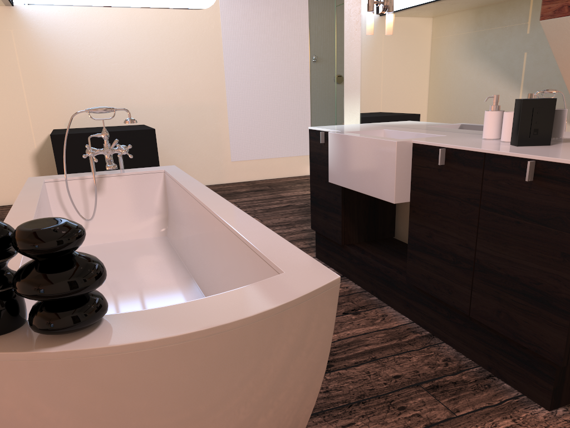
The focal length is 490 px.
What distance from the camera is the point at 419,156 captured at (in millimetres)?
2046

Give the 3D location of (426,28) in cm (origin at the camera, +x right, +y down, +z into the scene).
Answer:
(70, -102, 244)

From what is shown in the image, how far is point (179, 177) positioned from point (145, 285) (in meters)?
0.67

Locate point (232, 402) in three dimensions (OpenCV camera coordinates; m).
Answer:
(-0.11, 0.36, 1.05)

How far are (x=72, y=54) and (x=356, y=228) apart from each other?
3852 mm

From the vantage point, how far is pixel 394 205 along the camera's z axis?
2.89 meters

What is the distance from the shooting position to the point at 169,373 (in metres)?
0.92

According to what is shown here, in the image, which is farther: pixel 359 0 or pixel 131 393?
pixel 359 0

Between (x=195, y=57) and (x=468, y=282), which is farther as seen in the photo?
(x=195, y=57)

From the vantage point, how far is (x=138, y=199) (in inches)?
110

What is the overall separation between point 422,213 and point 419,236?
0.35 ft

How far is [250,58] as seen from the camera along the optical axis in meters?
5.74

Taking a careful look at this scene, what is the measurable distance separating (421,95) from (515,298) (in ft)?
4.16

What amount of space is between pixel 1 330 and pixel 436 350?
1.69 metres

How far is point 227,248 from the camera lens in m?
1.66

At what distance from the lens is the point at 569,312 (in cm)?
150

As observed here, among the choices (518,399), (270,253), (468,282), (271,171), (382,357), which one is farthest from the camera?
(271,171)

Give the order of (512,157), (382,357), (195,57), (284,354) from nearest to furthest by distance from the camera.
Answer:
(284,354), (512,157), (382,357), (195,57)

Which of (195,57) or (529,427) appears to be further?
(195,57)

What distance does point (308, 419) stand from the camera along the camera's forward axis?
4.66 feet

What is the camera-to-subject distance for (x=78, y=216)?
2.68m

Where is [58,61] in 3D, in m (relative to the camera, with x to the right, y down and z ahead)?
(-2.30, -1.76, 5.02)

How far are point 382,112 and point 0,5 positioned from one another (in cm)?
402
